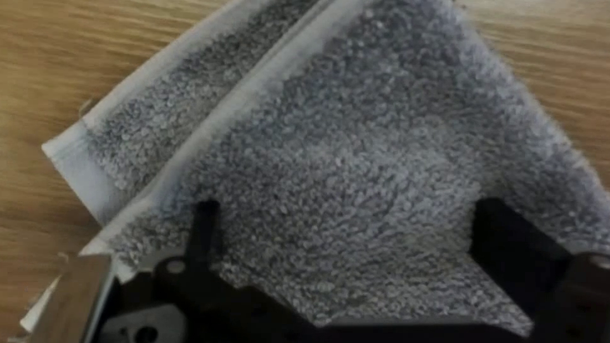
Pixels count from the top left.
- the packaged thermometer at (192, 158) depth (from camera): Not found.
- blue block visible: No.
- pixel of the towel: (360, 128)
